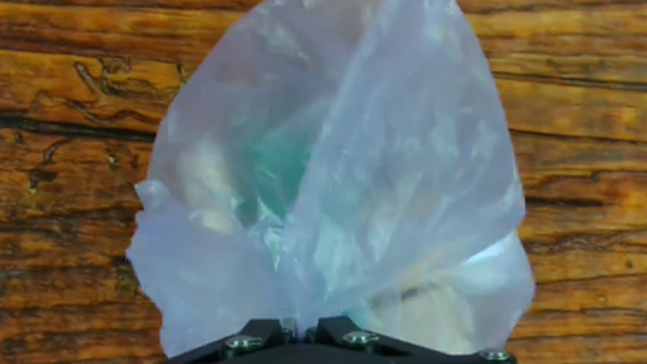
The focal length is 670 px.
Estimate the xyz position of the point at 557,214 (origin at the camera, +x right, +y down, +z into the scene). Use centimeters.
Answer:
(17.8, 2.5, 52.0)

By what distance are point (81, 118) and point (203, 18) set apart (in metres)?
0.118

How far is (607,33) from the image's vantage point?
1.685ft

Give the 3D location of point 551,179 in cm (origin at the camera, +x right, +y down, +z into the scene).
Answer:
(17.3, -0.2, 51.8)

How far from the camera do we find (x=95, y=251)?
1.661ft

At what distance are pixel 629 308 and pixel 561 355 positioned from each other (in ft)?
0.209

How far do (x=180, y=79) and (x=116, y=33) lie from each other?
5.9 centimetres

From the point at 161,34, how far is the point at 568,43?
30.8 centimetres

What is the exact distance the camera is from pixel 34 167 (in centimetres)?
50.0

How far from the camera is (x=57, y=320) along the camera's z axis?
1.669 feet

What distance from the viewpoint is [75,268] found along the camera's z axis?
1.662 feet

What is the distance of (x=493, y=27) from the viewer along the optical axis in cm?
50.9

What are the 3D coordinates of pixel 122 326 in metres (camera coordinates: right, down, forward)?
(-0.152, 0.109, 0.511)

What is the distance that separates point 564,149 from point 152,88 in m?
0.316

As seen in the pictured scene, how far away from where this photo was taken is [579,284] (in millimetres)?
524

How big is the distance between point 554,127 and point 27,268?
41.3 cm

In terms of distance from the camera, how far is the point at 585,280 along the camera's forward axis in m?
0.524

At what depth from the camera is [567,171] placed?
1.699 ft
